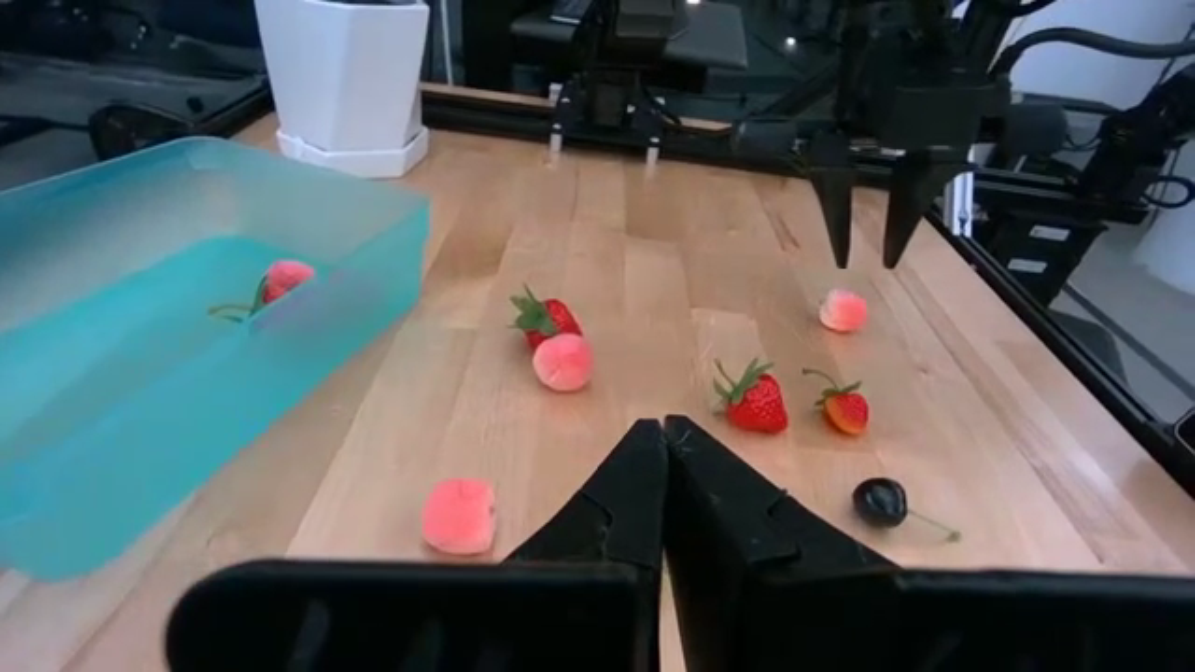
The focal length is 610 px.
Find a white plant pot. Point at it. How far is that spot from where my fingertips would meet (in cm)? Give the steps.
Where the fingertips would meet: at (659, 448), depth ≈ 11.0 cm
White plant pot: at (342, 47), depth ≈ 46.1 cm
Forward = object depth − fingertip depth = 46.1 − 11.0 = 35.1 cm
Right of the fingertips ≈ -21.0 cm
Down from the fingertips ≈ -24.6 cm
Straight-line distance = √(forward² + right² + down²) = √(35.1² + (-21.0)² + (-24.6)²) = 47.7 cm
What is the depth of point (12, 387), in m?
0.29
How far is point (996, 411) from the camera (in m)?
0.39
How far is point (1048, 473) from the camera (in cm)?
34.6
